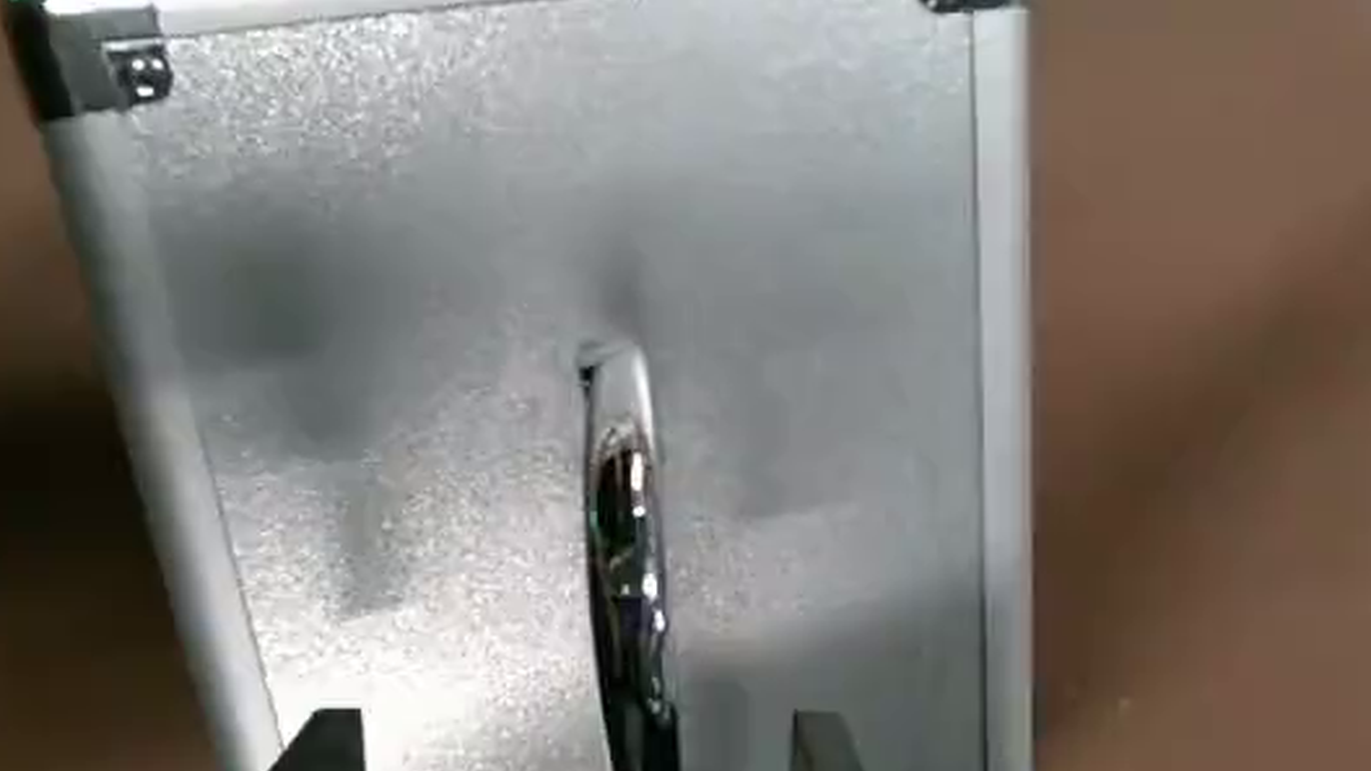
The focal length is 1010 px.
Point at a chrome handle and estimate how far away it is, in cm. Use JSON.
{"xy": [621, 458], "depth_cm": 15.1}
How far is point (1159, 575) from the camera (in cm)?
38.6
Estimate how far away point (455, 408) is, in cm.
16.2
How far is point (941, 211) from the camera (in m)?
0.17
